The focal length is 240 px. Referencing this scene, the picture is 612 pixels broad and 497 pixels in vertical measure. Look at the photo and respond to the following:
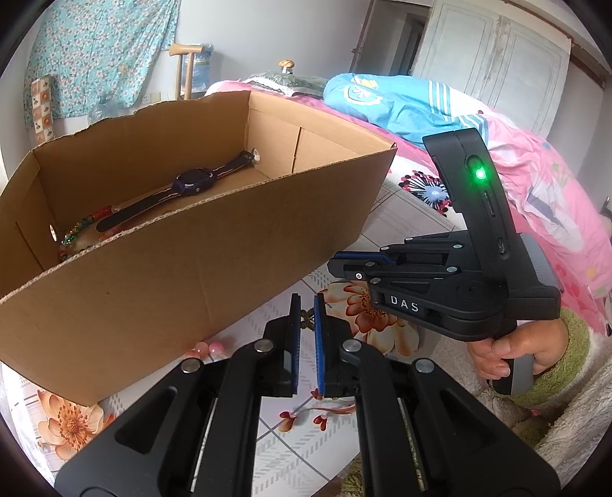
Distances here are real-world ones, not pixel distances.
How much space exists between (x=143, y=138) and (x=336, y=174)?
22.9cm

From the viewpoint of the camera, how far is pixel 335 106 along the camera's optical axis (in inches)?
26.59

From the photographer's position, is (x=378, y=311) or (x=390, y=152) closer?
(x=390, y=152)

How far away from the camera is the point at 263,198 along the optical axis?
0.314 feet

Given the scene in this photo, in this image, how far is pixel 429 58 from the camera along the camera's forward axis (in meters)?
1.75

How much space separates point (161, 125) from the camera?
0.21m

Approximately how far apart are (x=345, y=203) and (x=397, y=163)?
0.955ft

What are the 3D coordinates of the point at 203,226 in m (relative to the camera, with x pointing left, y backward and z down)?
(0.038, -0.080, -0.006)

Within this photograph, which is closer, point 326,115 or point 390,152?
point 390,152

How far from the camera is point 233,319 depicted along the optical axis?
15.3cm

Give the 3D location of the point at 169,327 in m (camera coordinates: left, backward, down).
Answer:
(0.072, -0.102, 0.044)

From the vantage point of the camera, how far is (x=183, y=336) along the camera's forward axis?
117 millimetres

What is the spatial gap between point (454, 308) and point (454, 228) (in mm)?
234

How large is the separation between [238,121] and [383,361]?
0.32 meters

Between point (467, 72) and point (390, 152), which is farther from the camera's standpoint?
point (467, 72)

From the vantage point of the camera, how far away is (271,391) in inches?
2.56

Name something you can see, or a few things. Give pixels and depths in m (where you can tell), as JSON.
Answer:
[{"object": "wooden crutch", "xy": [189, 80], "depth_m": 0.722}, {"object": "dark blue watch", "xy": [191, 183], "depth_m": 0.245}, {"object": "beaded bracelet", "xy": [78, 229]}, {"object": "cardboard box", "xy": [161, 275], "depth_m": 0.078}, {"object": "fluffy white rug", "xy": [554, 427]}]

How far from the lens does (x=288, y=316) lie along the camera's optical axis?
0.10 m
